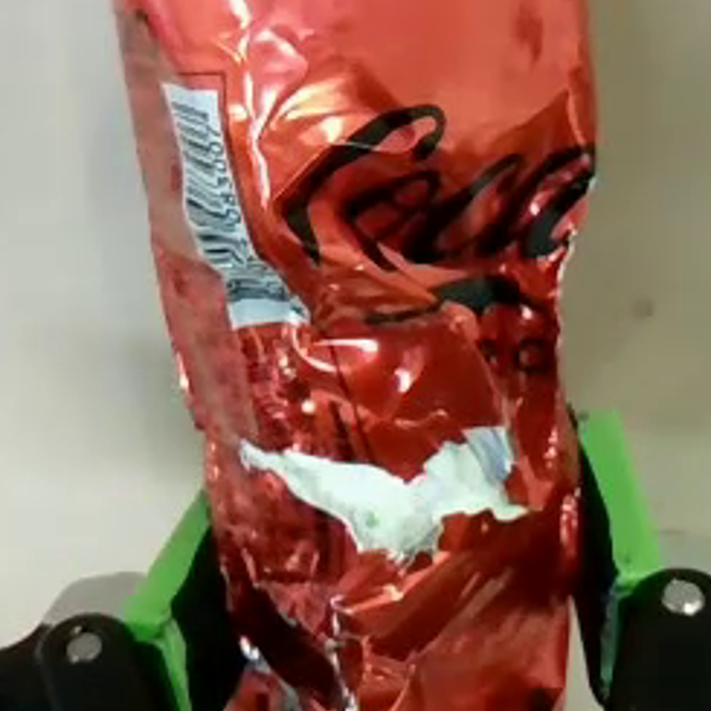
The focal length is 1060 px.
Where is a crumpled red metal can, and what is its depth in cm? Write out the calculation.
Position in the image: (375, 314)
Edges: (174, 356), (558, 318)
Apparent size = √((558 - 174)² + (356 - 318)²) = 386 px
Real size ≈ 4.1 cm
Distance from the camera = focal length × real size / apparent size = 1060 × 4.1 / 386 = 11.3 cm
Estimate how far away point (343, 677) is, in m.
0.12
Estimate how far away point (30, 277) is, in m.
0.17
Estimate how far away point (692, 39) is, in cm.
15.1
